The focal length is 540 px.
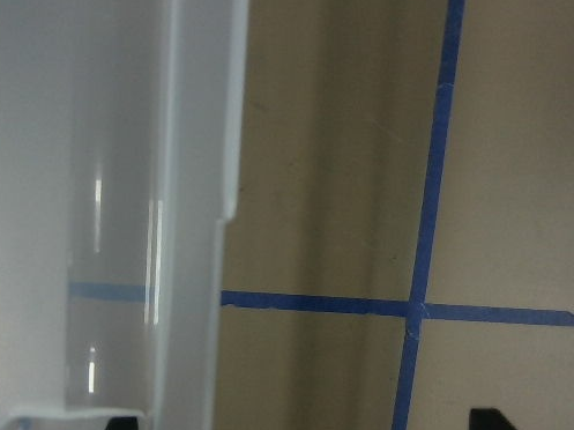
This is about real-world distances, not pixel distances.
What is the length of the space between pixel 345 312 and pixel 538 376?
13.8cm

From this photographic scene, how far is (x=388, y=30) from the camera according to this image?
1.019 ft

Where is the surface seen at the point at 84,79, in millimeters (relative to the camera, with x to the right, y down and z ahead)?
(-110, -74, 291)

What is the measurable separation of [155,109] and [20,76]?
7.4cm

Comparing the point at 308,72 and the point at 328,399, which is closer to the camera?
the point at 308,72

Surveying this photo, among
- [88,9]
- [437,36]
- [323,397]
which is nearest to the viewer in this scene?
[88,9]

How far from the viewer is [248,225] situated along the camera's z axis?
1.035 ft

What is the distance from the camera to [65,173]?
29.6 centimetres

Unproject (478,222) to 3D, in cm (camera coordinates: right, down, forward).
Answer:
(11.7, 0.5, 33.4)

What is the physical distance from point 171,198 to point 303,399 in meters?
0.15

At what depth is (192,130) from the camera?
303 mm

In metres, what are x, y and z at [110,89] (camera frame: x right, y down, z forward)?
(-0.097, -0.069, 0.294)

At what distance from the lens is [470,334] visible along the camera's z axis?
1.129 ft

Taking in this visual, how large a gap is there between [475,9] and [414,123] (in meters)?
0.07

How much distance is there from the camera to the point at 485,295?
342 millimetres

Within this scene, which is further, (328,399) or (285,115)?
(328,399)

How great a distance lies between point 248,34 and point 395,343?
205 mm

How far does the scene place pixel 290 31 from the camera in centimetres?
30.3

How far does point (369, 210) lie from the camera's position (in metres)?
0.32

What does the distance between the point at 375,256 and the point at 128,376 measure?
0.545 feet

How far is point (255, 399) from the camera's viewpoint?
1.086 ft

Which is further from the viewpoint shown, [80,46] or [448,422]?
[448,422]

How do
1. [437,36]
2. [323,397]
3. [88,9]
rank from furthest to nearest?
[323,397] → [437,36] → [88,9]
